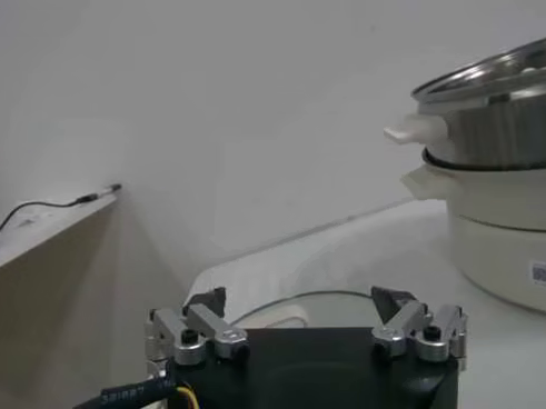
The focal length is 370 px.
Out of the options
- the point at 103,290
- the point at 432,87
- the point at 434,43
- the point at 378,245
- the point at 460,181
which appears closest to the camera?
the point at 460,181

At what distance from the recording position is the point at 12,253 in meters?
0.461

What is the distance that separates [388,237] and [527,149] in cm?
33.7

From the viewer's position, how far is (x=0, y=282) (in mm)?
779

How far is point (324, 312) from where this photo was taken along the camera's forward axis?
45.6 cm

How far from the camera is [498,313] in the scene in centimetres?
35.1

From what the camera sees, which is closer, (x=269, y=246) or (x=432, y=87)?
(x=432, y=87)

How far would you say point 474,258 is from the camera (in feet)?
1.222

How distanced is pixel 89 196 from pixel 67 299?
261 mm

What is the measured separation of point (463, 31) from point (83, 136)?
0.709 meters

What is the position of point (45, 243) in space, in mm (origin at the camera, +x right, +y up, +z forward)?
(-468, -81, 754)

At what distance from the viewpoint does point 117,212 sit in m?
0.733

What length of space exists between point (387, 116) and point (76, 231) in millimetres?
652

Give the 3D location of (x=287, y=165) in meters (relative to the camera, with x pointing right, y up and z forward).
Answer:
(0.028, 0.075, 0.698)

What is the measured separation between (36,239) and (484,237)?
1.826ft

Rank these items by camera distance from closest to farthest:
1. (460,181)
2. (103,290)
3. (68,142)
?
(460,181), (68,142), (103,290)

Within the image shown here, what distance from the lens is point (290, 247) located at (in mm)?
698

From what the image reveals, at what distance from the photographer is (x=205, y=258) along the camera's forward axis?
75.6 cm

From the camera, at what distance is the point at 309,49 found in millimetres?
639

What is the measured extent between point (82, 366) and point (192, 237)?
1.372 ft

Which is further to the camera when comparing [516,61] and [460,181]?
[516,61]

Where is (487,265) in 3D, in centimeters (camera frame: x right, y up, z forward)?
(21.3, -6.0, 35.4)

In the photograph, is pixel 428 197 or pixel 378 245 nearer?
pixel 428 197
